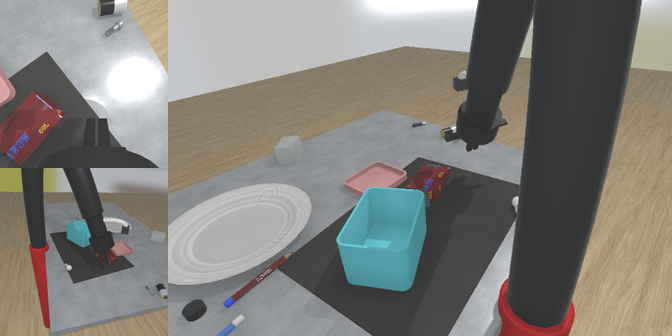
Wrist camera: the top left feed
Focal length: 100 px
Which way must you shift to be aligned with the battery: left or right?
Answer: Right
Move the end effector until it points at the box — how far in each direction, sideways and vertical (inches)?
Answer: Left 4.2 inches; down 1.1 inches
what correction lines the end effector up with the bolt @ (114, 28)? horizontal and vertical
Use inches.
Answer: Right 1.3 inches; up 4.8 inches
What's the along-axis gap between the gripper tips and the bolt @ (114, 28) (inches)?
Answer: About 4.6 inches
